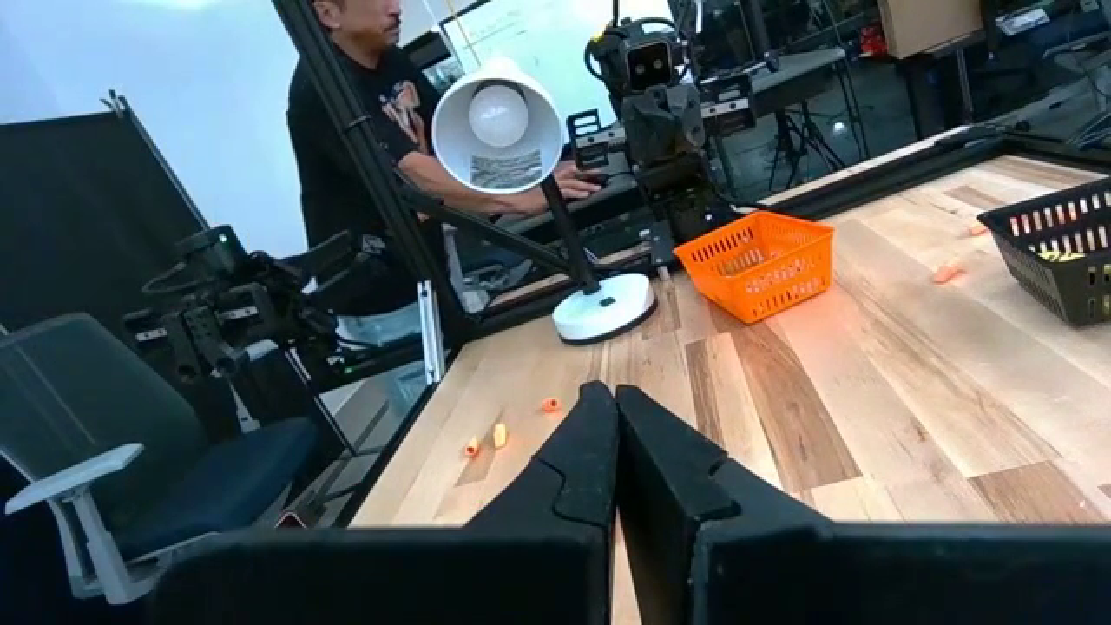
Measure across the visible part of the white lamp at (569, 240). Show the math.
Real span ~ 30.7 cm
Edge pixels: (461, 78), (628, 328)
Span in pixels = sqrt((628 - 461)**2 + (328 - 78)**2) = 301 px
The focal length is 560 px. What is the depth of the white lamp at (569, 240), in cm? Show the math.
Depth = focal length * real span / span in pixels = 560 * 30.7 / 301 = 57.1 cm
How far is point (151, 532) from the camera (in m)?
1.418
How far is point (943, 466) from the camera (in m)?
0.300
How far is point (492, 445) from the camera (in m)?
0.521
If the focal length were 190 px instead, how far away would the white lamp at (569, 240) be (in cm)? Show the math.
Depth = focal length * real span / span in pixels = 190 * 30.7 / 301 = 19.4 cm
